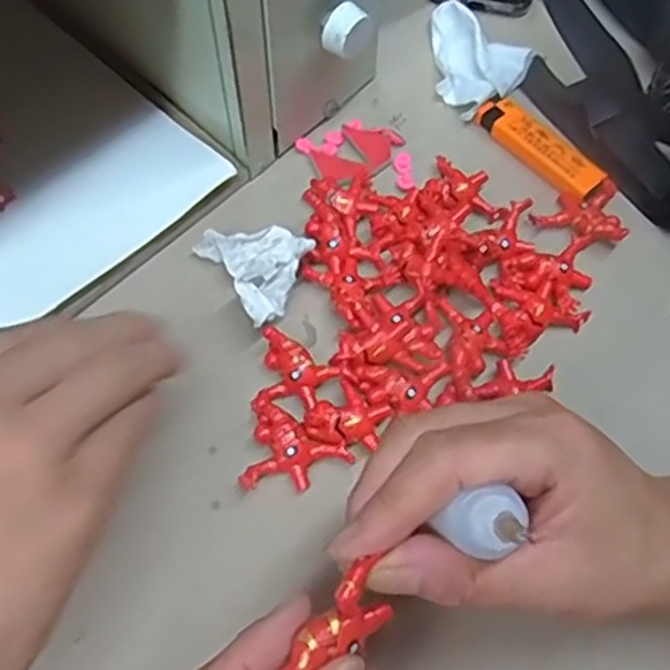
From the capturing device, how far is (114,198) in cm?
38.3

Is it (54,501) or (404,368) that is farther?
(404,368)

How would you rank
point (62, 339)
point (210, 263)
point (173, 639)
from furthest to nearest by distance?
point (210, 263), point (173, 639), point (62, 339)

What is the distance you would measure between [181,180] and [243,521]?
0.177 m

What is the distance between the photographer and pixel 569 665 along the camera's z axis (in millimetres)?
314

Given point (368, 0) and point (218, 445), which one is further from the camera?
point (368, 0)

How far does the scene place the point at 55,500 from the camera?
214 millimetres

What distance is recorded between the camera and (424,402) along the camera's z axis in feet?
1.139

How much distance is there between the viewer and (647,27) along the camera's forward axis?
0.468 m

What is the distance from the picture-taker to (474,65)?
43.1 centimetres

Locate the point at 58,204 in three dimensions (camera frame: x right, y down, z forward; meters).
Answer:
(-0.145, -0.068, 0.382)

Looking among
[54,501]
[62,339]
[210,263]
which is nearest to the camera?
[54,501]

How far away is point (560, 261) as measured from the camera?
37.8 cm

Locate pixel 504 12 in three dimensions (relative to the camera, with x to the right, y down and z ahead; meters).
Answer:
(0.110, -0.209, 0.471)

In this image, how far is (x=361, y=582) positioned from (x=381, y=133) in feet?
0.884

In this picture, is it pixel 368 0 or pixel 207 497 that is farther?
pixel 368 0

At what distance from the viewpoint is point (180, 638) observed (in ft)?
1.012

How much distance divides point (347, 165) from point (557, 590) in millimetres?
249

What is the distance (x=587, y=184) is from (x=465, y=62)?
0.108 metres

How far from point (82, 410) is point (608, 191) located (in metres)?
0.293

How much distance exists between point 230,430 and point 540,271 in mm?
170

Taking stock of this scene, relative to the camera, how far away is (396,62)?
1.613ft

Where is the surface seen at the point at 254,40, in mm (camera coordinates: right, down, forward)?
(-37, -134, 331)
